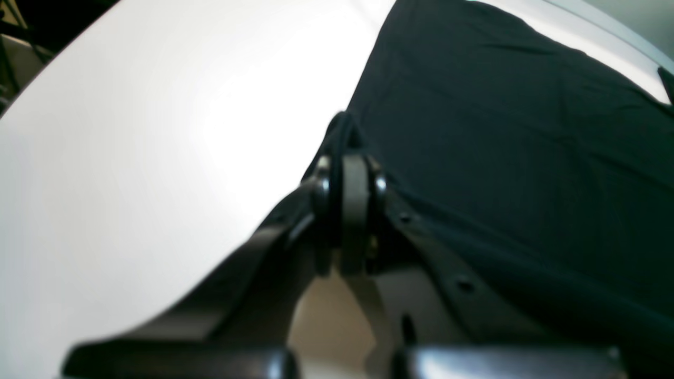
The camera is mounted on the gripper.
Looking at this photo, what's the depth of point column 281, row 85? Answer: The camera is separated from point column 281, row 85 by 285 mm.
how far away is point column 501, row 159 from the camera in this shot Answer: Along the camera's viewing axis, point column 501, row 159 is 275 mm out.
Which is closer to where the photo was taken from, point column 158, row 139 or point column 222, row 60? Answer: Between point column 158, row 139 and point column 222, row 60, the one that comes first in depth is point column 158, row 139.
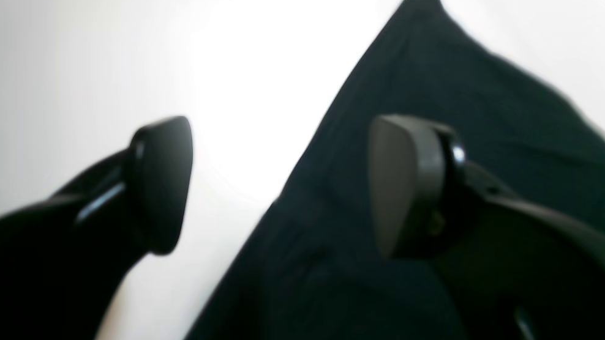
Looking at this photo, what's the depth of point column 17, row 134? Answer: The camera is separated from point column 17, row 134 by 199 mm.
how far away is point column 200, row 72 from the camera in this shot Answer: Along the camera's viewing axis, point column 200, row 72 is 239 mm out.
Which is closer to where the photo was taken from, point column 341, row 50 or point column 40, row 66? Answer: Between point column 341, row 50 and point column 40, row 66, the one that comes first in depth is point column 40, row 66.
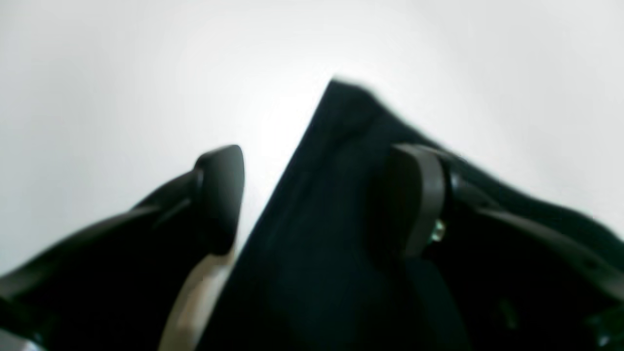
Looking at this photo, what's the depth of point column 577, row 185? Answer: The camera is separated from point column 577, row 185 by 166 mm.
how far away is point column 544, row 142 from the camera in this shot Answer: Along the camera's viewing axis, point column 544, row 142 is 169 mm out.
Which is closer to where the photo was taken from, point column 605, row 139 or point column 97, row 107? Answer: Between point column 605, row 139 and point column 97, row 107, the one that comes first in depth is point column 97, row 107.
